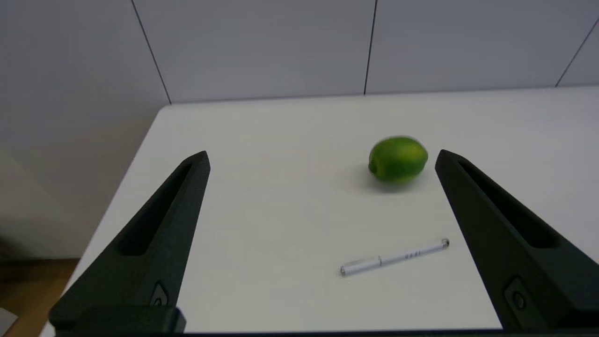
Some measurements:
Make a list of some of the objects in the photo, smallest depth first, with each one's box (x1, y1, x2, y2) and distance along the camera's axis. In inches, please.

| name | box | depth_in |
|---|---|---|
| white pen | [340, 239, 449, 277] | 13.8 |
| green lime | [368, 136, 428, 183] | 15.9 |

